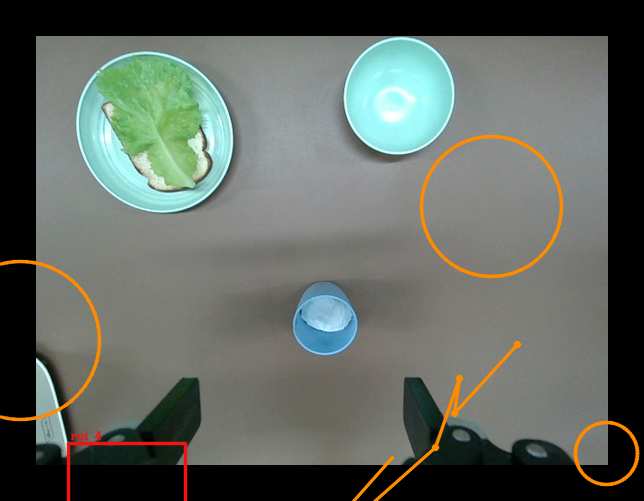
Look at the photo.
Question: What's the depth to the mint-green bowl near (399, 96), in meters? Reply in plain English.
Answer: Depth: 0.464m.

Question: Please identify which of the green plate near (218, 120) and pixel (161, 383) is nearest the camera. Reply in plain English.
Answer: Should be the green plate near (218, 120).

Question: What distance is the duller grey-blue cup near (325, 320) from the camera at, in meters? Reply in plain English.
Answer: About 0.481m from the camera.

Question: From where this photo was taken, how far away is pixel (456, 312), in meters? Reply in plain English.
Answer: It's roughly 0.537m from the lens.

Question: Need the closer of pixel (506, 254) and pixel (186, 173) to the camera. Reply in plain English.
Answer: Pixel (186, 173).

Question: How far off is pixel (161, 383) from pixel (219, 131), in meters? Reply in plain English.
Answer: Approximately 0.397m.

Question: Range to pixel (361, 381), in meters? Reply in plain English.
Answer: Approximately 0.556m.

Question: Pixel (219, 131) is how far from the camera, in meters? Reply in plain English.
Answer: I'd say 0.463m.

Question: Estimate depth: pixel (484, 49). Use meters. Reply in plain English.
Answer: Roughly 0.462m.

